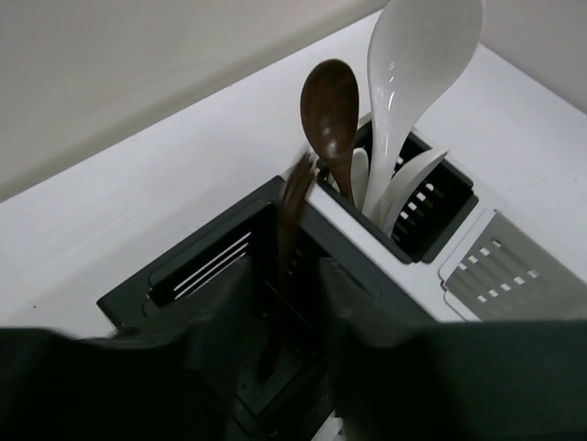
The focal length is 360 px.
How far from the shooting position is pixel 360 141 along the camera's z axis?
227 mm

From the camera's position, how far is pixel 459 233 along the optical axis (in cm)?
20.6

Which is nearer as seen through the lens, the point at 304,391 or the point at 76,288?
the point at 304,391

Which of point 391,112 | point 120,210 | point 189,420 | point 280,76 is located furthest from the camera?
point 280,76

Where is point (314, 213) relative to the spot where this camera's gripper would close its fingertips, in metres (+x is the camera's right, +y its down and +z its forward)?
(0.015, -0.023, 0.041)

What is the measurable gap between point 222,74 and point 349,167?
0.28 meters

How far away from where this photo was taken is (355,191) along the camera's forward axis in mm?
235

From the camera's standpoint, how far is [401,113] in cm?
22.6

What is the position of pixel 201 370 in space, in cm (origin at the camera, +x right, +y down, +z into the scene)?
(-2.1, 3.2, 7.9)

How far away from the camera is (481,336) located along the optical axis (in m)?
0.03

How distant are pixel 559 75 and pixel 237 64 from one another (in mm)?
528

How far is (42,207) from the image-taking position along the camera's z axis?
0.29m

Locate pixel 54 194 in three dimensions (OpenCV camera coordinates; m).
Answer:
(-0.200, -0.026, 0.294)

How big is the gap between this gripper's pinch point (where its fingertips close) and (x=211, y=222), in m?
0.04

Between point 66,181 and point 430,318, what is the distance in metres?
0.30

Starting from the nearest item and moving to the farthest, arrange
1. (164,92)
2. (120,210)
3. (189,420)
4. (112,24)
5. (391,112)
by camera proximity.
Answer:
(189,420) → (391,112) → (112,24) → (120,210) → (164,92)

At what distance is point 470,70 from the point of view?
56.4cm

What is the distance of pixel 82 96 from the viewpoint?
0.28m

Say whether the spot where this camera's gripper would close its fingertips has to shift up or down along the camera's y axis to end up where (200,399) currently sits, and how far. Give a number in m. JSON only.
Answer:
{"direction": "down", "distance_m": 0.022}

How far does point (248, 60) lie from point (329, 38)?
15.2cm

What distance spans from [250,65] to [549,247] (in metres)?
0.37

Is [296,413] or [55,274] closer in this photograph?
[296,413]

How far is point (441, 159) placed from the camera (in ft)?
0.72

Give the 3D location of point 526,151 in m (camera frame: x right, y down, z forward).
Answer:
(0.317, -0.103, 0.490)

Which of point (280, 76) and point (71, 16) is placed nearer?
point (71, 16)

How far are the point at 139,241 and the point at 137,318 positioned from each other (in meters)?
0.16

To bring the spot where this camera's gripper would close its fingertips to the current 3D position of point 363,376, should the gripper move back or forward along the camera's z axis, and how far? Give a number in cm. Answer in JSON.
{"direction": "back", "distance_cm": 9.3}
